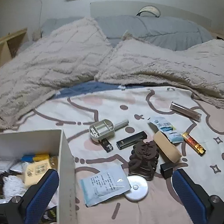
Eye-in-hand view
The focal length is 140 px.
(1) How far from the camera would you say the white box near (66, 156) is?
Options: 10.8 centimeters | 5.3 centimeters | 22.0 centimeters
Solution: 22.0 centimeters
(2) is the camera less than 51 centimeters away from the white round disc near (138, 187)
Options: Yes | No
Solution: Yes
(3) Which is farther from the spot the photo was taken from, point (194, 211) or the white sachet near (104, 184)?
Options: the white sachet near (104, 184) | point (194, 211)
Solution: the white sachet near (104, 184)
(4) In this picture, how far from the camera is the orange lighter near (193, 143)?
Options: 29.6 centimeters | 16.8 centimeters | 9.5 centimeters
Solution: 29.6 centimeters
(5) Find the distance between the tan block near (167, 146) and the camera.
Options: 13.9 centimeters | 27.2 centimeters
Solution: 27.2 centimeters
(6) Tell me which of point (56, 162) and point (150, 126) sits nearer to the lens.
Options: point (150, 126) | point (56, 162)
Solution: point (56, 162)
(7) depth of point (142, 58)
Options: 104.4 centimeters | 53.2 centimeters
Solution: 53.2 centimeters
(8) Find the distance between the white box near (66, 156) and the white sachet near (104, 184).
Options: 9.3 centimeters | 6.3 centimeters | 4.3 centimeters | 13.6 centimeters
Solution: 9.3 centimeters
